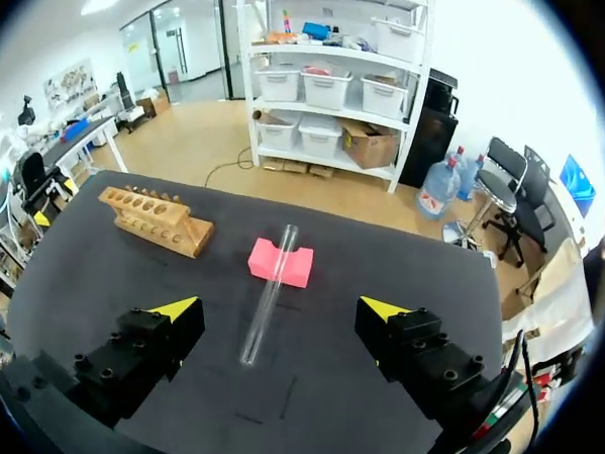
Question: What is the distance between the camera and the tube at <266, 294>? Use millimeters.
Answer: 282 mm

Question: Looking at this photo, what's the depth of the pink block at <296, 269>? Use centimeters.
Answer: 27 cm

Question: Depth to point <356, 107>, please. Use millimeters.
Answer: 1240 mm

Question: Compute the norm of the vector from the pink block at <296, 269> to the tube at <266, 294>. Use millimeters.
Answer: 60 mm

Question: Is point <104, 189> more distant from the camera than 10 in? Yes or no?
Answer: Yes

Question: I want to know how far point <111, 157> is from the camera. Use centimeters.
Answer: 202 cm

